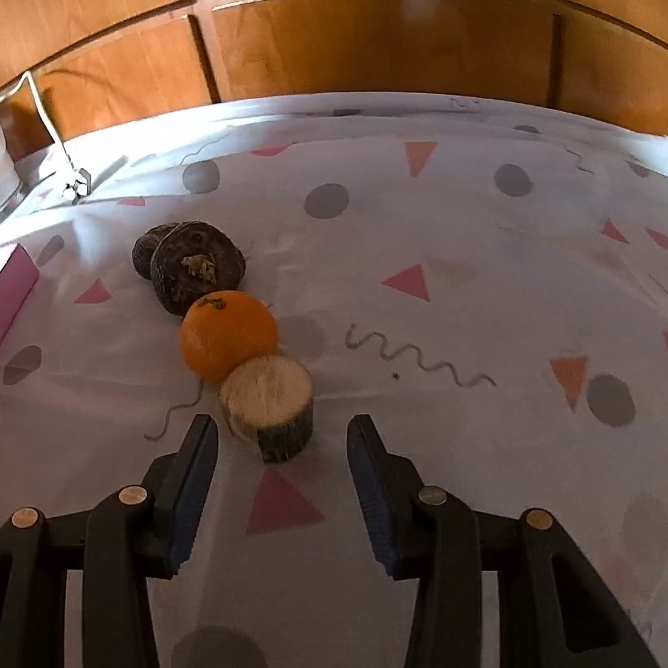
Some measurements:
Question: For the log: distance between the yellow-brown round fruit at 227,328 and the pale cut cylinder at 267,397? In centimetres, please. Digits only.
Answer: 3

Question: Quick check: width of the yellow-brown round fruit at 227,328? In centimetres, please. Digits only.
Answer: 4

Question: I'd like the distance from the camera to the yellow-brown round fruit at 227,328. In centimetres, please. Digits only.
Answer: 14

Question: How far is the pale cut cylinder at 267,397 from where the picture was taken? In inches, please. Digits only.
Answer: 5

